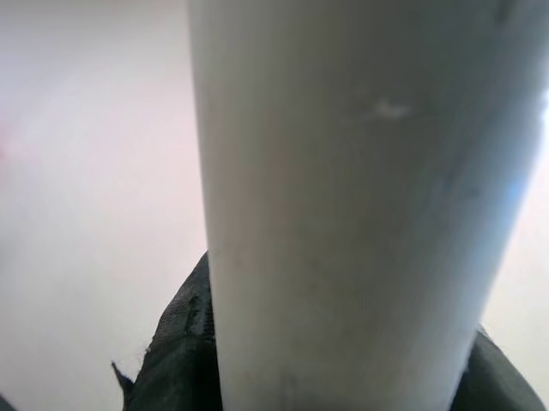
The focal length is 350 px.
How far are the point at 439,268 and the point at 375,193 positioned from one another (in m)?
0.02

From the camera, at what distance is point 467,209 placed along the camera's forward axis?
0.08m

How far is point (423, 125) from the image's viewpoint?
0.212 ft

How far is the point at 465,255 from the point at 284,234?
2.05 inches

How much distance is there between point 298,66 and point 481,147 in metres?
0.04

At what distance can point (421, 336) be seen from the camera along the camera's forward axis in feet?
0.22

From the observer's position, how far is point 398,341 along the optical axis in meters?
0.08

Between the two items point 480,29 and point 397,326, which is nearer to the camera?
point 480,29

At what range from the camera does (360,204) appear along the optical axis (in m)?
0.07

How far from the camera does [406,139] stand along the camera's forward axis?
67mm

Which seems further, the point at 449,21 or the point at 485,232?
the point at 485,232

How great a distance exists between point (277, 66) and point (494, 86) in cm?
4.2

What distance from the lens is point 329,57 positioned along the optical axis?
45 mm

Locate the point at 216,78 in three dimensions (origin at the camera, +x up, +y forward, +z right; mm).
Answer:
(19, 51, -9)

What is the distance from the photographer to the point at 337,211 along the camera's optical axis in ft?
0.17

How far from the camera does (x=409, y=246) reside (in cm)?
5.4

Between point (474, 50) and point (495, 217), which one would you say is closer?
point (474, 50)

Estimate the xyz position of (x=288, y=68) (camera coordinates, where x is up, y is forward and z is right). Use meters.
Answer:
(0.018, 0.045, 0.001)

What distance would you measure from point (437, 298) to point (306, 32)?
0.176ft

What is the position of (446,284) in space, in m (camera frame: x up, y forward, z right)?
(-0.015, 0.068, 0.032)

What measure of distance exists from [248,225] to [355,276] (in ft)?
0.12
